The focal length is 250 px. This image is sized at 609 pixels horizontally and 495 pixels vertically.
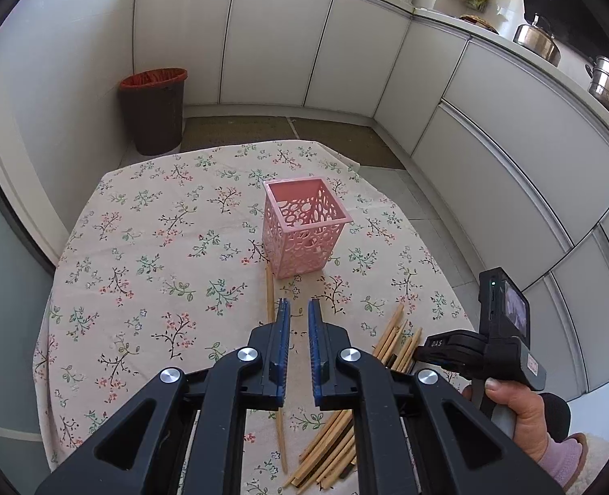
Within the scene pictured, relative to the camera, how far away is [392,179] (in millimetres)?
1012

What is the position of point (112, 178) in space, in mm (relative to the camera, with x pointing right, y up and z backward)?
(-353, 126, -347)

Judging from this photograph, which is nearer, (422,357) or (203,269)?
(422,357)

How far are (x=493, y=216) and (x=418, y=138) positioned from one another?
1.583 ft

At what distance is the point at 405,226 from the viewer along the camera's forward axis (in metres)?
0.434

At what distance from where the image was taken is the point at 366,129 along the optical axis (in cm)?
125.2

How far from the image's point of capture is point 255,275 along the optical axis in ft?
1.022

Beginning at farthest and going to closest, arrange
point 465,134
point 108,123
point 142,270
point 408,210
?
point 408,210 > point 465,134 > point 108,123 > point 142,270

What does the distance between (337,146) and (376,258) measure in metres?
0.840

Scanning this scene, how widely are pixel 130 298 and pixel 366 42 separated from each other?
4.110 feet

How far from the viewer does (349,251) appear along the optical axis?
1.207 feet

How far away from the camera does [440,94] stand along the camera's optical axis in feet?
2.457

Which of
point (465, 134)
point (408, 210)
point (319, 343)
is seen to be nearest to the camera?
point (319, 343)

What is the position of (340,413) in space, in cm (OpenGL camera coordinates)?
(4.0, -18.1, -22.7)

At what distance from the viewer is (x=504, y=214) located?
603 millimetres

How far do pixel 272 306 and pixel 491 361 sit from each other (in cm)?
23.9

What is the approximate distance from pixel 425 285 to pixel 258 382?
36.0cm

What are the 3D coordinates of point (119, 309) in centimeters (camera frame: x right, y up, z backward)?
(-22.4, -7.5, -23.7)

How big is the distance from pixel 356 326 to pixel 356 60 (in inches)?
45.57

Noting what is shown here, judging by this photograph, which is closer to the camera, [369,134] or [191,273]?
[191,273]

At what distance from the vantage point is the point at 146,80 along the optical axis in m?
0.665

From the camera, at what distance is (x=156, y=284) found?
270mm

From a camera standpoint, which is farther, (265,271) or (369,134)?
(369,134)
